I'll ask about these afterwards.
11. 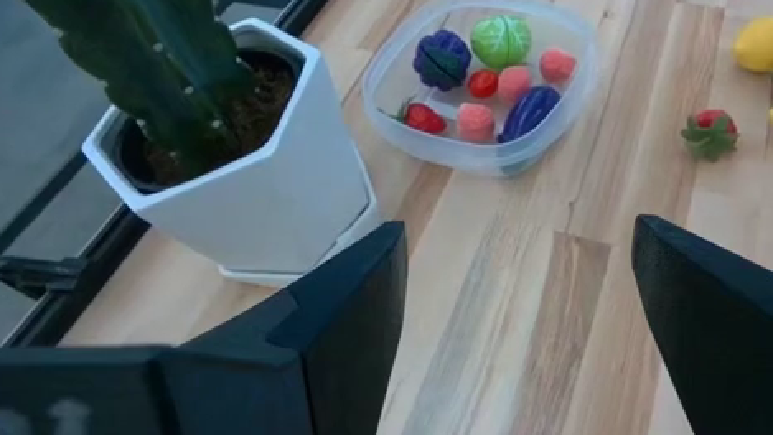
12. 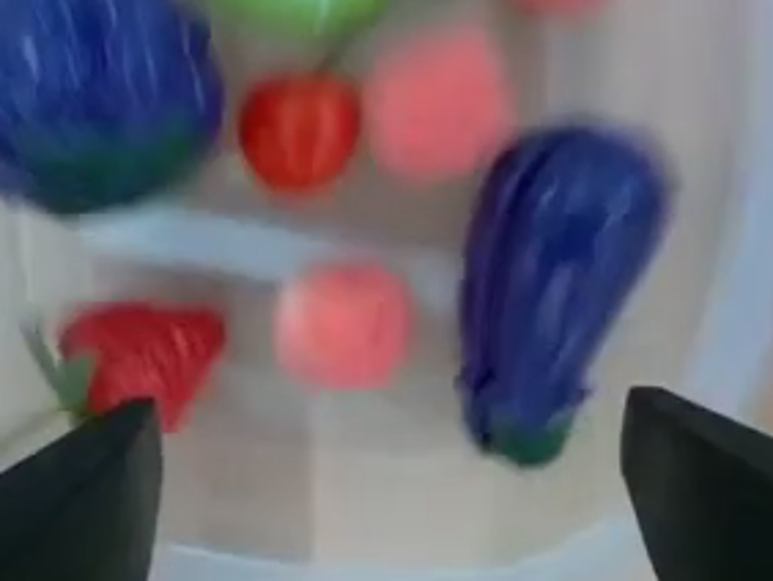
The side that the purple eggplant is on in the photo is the right.
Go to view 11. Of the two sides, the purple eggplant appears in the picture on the right.
